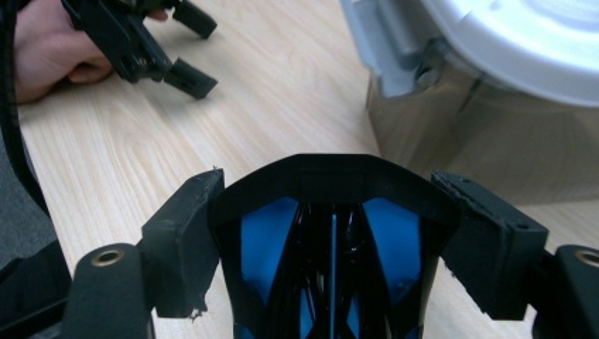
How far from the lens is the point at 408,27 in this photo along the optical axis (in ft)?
0.47

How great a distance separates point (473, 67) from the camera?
0.12 metres

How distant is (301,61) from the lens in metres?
0.32

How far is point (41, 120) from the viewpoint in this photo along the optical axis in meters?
0.26

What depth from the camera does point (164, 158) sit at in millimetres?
243

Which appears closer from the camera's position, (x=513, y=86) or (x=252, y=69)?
(x=513, y=86)

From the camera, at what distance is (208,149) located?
24.9cm

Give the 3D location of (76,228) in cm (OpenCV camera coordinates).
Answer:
(-15.1, 4.0, 20.7)

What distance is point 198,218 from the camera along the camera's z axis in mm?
72

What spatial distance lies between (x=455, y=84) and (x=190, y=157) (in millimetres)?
193

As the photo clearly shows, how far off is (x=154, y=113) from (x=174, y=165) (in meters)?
0.06

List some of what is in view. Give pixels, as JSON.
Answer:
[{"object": "clear wall", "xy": [479, 141]}]

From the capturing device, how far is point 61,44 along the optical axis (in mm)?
241

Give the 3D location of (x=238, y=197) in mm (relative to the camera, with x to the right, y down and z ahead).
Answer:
(-15, 7, 74)

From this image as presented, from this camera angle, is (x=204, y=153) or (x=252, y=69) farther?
(x=252, y=69)

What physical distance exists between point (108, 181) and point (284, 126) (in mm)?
144

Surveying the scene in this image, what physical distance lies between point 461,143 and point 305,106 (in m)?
0.14

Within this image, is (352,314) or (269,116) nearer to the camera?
(352,314)
